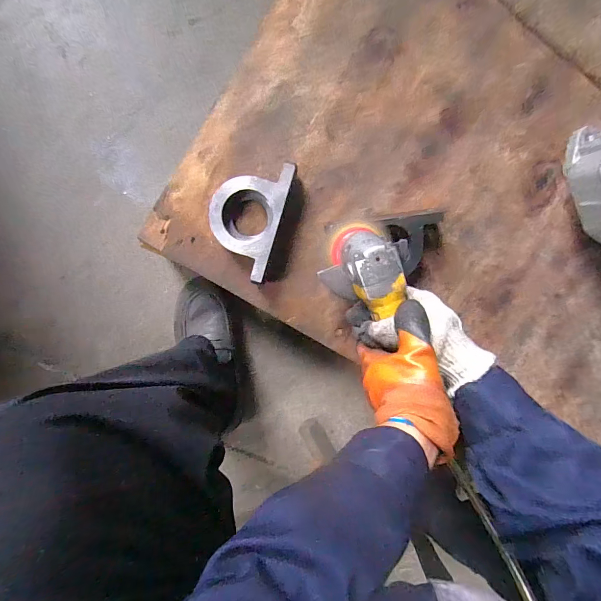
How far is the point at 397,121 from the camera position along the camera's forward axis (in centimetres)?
49.3

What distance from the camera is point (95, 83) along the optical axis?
0.523 m

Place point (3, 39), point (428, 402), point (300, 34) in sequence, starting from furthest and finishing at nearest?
point (3, 39), point (300, 34), point (428, 402)

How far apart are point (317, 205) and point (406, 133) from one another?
158 millimetres

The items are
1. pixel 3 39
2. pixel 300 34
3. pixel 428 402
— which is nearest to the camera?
pixel 428 402

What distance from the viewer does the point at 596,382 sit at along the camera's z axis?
577mm

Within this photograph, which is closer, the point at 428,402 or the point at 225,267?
the point at 428,402

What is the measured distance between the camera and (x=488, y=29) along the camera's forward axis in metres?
0.491

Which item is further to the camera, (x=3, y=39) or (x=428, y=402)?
(x=3, y=39)

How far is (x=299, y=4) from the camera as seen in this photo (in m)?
0.449

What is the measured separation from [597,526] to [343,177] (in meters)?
0.430

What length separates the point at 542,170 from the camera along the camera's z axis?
0.532 m

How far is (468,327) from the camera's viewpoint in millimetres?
542

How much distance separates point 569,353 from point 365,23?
55.9 cm

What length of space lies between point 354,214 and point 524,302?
29.3 centimetres

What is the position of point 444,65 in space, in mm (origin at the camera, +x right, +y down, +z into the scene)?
(193, -314, 488)

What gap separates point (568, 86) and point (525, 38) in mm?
94

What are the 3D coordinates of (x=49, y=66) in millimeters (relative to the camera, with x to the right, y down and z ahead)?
(-356, -332, 516)

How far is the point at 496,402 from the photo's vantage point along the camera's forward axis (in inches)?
12.66

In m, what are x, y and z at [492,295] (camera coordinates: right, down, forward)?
(0.285, -0.007, 0.539)

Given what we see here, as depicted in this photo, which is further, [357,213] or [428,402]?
[357,213]

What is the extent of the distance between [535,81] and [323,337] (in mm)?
463

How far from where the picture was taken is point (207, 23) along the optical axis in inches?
21.41
